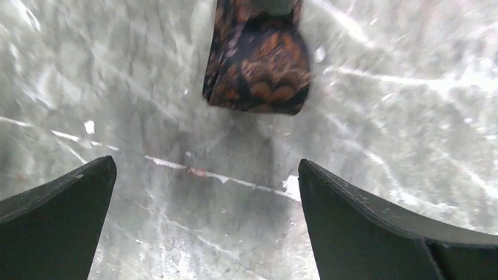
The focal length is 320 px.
| the roll at pixel x=260, y=63 left/right of gripper | right |
| approach-axis distance from the gripper tips to the roll at pixel x=260, y=63 | 0.035 meters |
